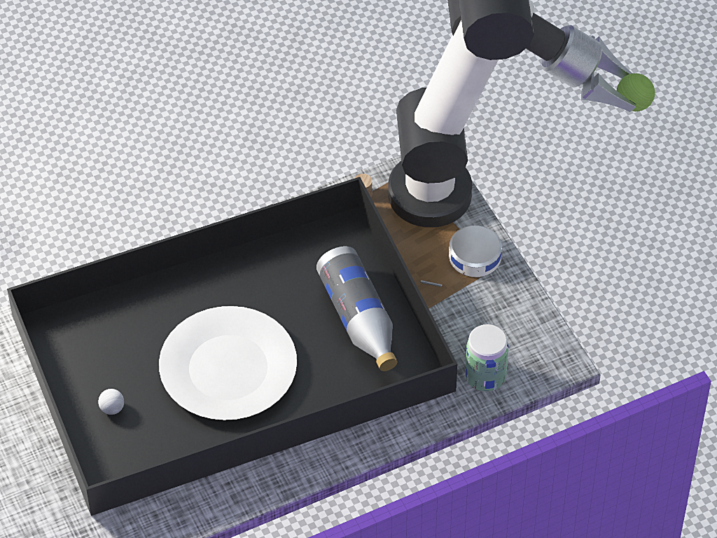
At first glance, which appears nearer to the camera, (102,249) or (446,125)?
(446,125)

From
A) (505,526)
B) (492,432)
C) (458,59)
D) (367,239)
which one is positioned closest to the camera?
(505,526)

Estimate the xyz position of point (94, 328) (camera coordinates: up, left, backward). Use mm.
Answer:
(-95, 420, -3923)

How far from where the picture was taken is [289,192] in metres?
5.213

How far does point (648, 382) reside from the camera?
4.920 m

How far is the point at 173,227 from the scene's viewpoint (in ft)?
16.928

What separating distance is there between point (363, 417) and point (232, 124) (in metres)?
1.641

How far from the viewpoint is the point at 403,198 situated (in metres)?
4.038

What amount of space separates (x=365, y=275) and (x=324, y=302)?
8.9cm

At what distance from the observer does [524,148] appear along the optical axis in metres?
5.283

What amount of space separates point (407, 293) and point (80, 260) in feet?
4.416

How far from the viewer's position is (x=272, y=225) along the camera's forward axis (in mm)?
4015

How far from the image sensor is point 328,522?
15.516 feet

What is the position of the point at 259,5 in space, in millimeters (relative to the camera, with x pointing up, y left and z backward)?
(592, 223, -5536)

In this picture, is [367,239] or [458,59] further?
[367,239]

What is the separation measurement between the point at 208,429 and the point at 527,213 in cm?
153.5

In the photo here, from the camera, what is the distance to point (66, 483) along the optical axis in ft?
12.322

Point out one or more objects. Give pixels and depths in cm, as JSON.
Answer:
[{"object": "jar", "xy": [486, 358], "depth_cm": 377.8}, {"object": "can", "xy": [475, 251], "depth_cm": 397.3}]
